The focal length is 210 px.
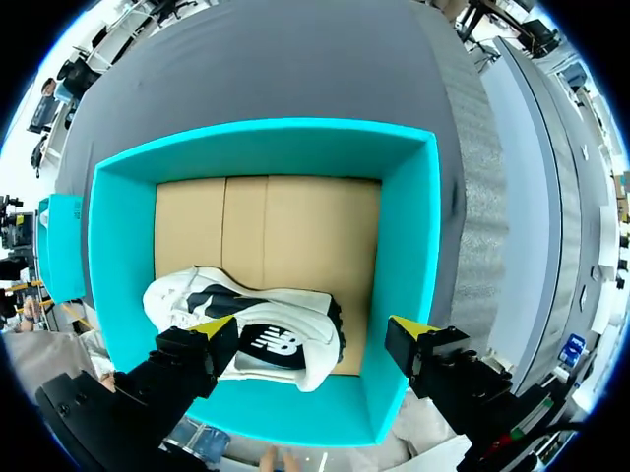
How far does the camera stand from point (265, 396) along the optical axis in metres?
0.207

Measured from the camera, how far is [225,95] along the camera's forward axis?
26.3cm

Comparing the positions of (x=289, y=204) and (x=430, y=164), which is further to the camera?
(x=289, y=204)

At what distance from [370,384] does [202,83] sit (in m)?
0.553

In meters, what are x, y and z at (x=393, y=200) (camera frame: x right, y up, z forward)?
(0.082, 0.042, 0.200)

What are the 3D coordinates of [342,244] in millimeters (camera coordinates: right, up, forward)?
(35, -4, 257)

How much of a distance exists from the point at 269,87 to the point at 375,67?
0.592 ft

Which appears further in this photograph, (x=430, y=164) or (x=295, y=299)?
(x=295, y=299)

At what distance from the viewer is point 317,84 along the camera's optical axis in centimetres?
25.3

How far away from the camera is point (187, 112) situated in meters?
0.269

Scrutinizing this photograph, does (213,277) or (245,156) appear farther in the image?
(213,277)

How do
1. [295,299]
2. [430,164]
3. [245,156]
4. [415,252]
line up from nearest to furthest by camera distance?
[430,164] < [415,252] < [245,156] < [295,299]

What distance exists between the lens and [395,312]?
0.562 ft

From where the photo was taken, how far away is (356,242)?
0.256m

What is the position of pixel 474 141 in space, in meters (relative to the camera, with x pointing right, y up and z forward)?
(0.272, 0.169, 0.241)

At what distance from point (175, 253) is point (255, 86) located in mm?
298

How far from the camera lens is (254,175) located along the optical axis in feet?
0.858

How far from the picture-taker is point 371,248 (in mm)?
256

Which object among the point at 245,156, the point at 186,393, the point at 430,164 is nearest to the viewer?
the point at 186,393

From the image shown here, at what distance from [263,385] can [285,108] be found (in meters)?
0.395

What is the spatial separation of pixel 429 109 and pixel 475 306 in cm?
32.9

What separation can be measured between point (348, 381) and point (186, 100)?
1.802 feet

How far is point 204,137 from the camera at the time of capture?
0.424 ft
